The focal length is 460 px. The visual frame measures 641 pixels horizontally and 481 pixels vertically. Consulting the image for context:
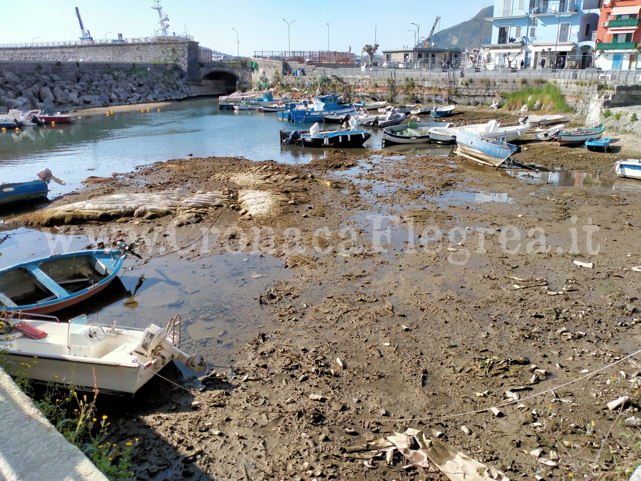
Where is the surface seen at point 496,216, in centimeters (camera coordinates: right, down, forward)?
(563, -75, 1459)

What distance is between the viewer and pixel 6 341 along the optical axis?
22.7 ft

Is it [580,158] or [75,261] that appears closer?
[75,261]

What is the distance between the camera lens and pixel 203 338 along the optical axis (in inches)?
332

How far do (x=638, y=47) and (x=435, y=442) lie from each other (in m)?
42.8

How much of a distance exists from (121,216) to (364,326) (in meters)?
10.5

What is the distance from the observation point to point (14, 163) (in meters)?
26.0

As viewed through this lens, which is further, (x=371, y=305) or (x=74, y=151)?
(x=74, y=151)

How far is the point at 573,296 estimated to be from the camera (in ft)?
30.6

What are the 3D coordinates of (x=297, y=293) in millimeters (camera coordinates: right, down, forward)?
(-494, 1159, 9977)

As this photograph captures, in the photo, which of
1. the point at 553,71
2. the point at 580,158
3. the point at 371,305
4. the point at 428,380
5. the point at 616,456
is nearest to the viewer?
the point at 616,456

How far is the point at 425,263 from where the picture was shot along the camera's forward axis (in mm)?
11289

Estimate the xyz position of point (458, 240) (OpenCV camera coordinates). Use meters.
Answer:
(3.84, 0.00, 12.69)

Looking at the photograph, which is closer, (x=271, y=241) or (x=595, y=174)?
(x=271, y=241)

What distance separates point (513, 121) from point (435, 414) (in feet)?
102

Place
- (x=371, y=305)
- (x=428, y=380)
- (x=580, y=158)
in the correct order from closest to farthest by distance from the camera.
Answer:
(x=428, y=380), (x=371, y=305), (x=580, y=158)

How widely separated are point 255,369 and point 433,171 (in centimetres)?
1613

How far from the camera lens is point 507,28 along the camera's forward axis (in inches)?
2025

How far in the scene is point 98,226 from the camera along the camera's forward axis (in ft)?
48.7

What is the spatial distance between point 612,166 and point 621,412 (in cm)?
1760

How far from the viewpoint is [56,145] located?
3189 cm

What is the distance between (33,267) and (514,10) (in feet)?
182

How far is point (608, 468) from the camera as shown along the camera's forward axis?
16.3 ft
